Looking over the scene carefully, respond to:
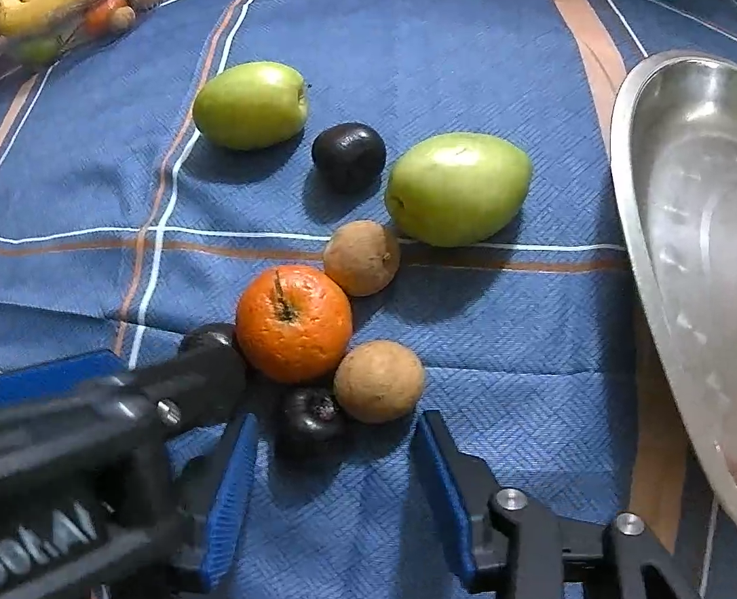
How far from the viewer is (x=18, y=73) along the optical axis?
0.869ft

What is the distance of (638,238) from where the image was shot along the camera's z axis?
10.6 centimetres

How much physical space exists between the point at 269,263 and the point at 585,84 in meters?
0.168

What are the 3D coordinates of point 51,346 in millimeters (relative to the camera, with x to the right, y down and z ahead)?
(-145, 21, 150)

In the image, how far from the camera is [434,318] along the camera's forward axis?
5.43 inches

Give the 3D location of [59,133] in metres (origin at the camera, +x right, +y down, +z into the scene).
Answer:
(-0.201, -0.113, 0.203)

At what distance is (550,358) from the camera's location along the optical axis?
12.8cm

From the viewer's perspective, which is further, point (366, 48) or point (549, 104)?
point (366, 48)

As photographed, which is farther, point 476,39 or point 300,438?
point 476,39

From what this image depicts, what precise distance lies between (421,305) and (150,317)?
4.10 inches

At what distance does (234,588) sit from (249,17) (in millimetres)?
292

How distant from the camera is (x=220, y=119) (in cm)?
15.0

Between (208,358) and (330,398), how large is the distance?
3.8 cm

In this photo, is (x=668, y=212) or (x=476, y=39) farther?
(x=476, y=39)

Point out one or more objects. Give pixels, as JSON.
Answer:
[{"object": "steel plate", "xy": [693, 174]}]

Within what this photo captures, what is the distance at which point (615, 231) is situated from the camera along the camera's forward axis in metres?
0.137

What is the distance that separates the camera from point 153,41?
8.64 inches

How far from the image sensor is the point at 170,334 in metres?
0.146
